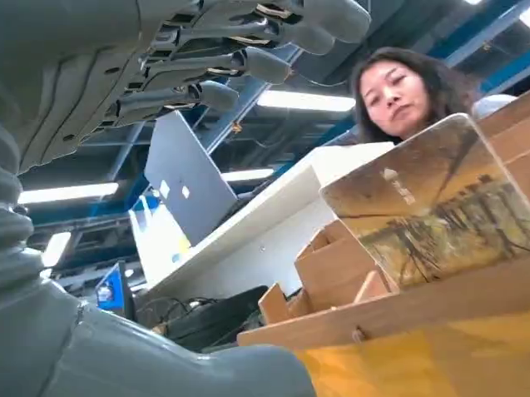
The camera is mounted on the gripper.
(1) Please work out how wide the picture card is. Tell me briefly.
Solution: The real-world width of the picture card is close to 5.2 centimeters.
